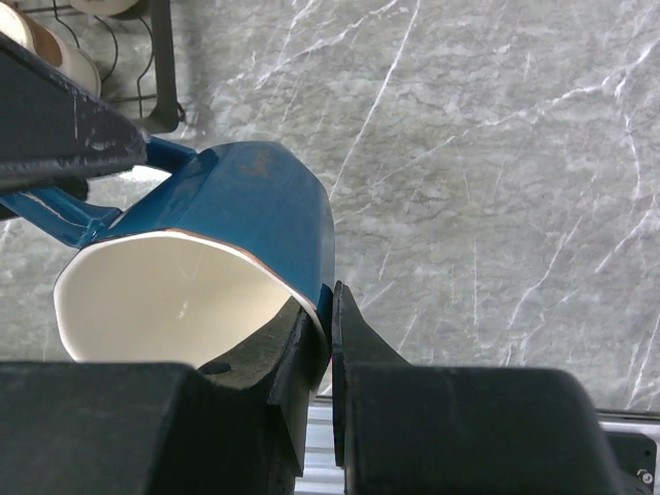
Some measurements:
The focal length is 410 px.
Quick one: depth of pixel (634, 472)? (in inches)
about 15.7 inches

Straight-line distance, pixel (634, 472) to pixel (199, 308)? (in inches)
about 18.2 inches

Pixel (533, 272) farther than pixel (94, 249) by? (in inches)
about 11.2 inches

What's the spatial distance between pixel (94, 249) and pixel (185, 291)? (in inches)
about 2.1 inches

